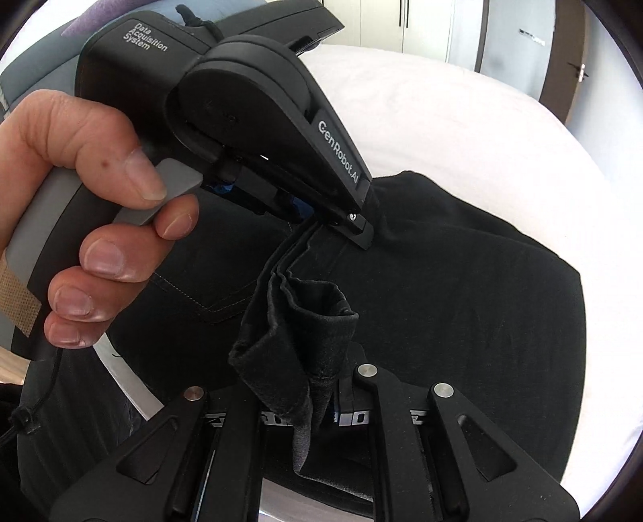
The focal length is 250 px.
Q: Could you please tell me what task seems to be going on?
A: Folding dark pants
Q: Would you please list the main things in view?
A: In view are a dark pair of pants on a white cloth surface, a hand holding a black and grey gripper device, black gripper jaws, white cabinets and a doorway.
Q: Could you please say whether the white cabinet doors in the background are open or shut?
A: The white cabinet doors are shut.
Q: What's the depth to the pants at 462,301 (centimetres)? Return JSON.
A: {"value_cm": 13.1}
Q: Distance of point 482,354 from the lens (centimetres)? Return JSON.
A: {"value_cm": 11.1}
Q: What's the depth to point 501,342 (centimetres)? Return JSON.
A: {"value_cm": 11.2}
